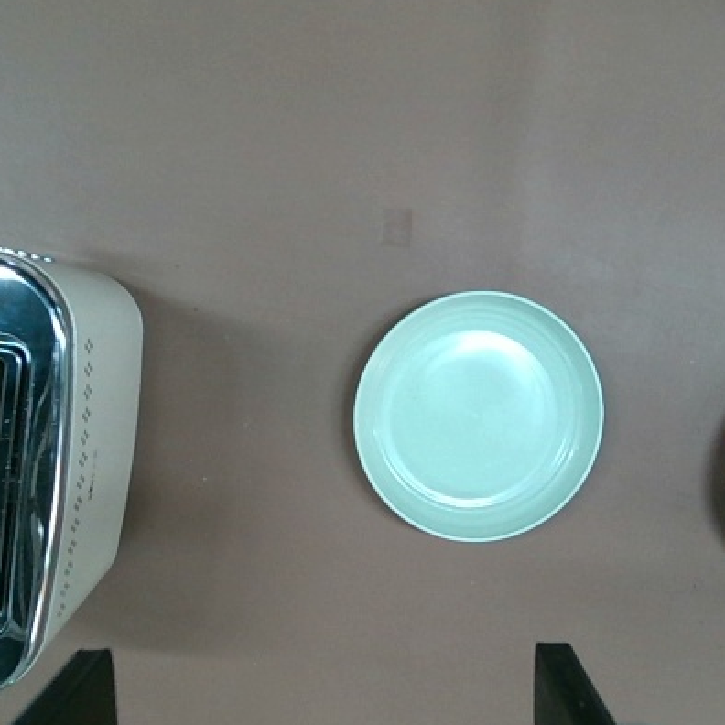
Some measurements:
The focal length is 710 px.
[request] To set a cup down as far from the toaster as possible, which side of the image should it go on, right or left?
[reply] Right.
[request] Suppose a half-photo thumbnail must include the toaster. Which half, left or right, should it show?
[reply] Left.
